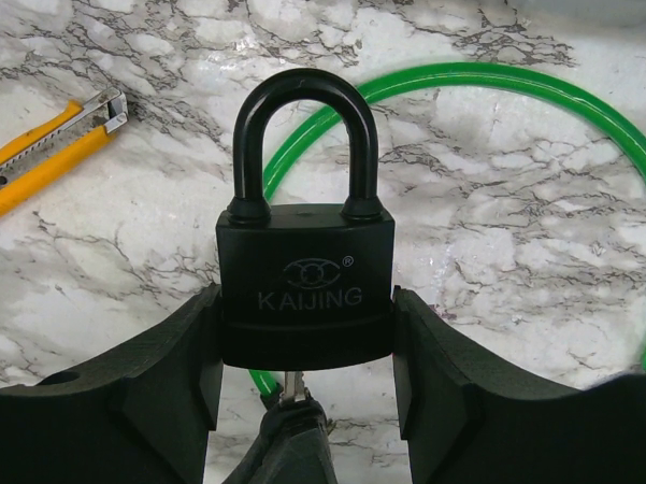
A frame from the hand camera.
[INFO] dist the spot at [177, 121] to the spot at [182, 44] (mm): 42
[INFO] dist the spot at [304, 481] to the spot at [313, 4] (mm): 232
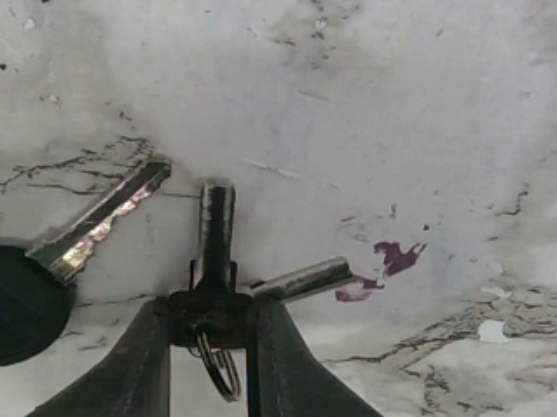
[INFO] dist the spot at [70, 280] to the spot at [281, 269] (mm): 44
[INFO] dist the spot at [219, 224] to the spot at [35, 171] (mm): 37
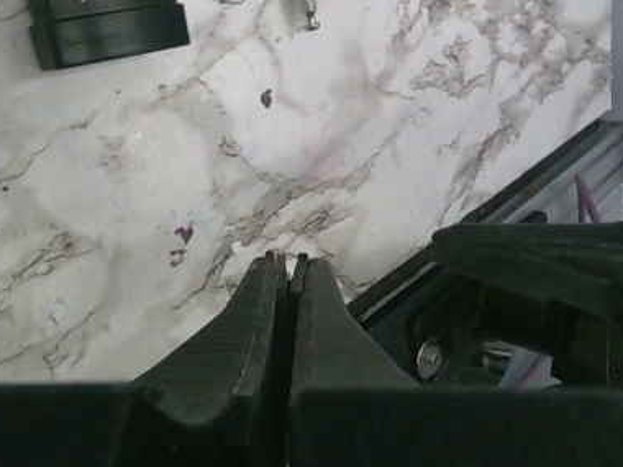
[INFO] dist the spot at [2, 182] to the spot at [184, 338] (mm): 117
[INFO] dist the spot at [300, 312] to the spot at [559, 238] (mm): 89
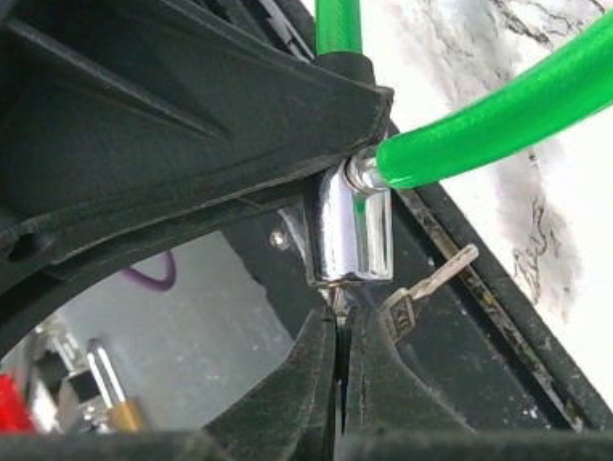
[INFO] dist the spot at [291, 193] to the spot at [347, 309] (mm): 34
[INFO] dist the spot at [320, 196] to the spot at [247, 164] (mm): 20
